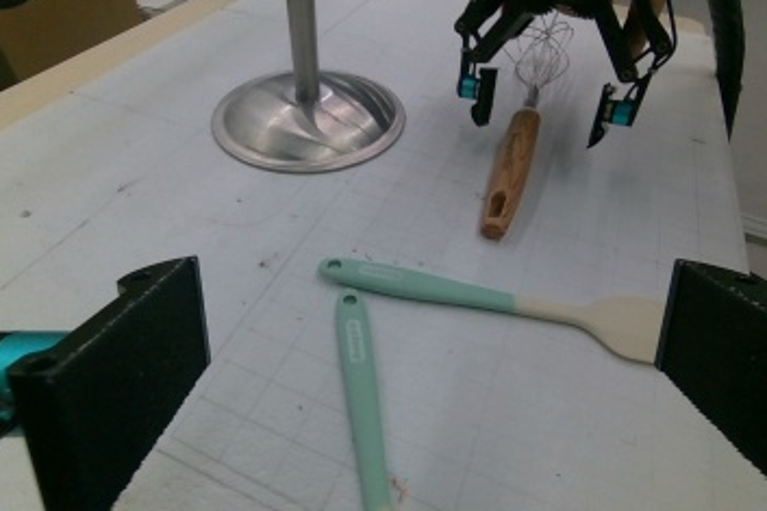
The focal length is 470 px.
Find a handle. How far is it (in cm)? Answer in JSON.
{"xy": [518, 146], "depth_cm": 31.5}
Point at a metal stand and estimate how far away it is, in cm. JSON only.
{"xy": [309, 120], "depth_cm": 35.5}
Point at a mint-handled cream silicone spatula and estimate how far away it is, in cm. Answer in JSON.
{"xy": [622, 320], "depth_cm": 24.6}
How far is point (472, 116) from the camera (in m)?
0.34
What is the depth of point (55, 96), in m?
0.40
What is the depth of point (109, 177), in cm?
31.2
